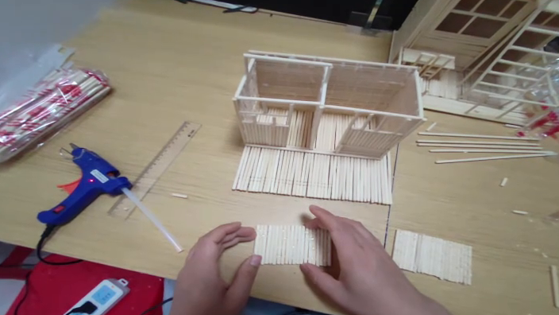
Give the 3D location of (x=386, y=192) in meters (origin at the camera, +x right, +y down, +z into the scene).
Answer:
(0.146, 0.063, 0.337)

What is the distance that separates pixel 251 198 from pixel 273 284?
0.137m

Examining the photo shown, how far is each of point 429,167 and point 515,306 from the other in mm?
238

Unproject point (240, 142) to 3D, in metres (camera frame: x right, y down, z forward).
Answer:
(-0.058, -0.027, 0.378)

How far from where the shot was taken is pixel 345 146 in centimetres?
34.3

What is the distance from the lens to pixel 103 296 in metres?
0.445

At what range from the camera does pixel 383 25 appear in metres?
0.523

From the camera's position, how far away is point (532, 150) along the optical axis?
1.296 feet

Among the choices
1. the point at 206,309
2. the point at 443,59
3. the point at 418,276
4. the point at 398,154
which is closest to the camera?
the point at 206,309

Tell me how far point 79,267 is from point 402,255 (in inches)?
25.49

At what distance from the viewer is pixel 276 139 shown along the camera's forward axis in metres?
0.358

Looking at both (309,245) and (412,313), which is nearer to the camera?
(412,313)

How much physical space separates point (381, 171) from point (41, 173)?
469 millimetres

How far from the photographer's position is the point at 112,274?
0.507m

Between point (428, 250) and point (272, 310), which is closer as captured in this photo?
point (428, 250)

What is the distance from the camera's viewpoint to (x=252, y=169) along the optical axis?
1.141 ft

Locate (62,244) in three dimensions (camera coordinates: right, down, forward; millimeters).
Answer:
(-266, 141, 292)

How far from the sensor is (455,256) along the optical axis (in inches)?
11.57

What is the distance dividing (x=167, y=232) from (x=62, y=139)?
0.249 metres

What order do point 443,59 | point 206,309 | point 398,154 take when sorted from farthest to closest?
point 443,59
point 398,154
point 206,309

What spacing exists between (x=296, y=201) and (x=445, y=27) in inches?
18.51

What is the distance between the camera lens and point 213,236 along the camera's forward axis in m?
0.241

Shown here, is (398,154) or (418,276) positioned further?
(398,154)
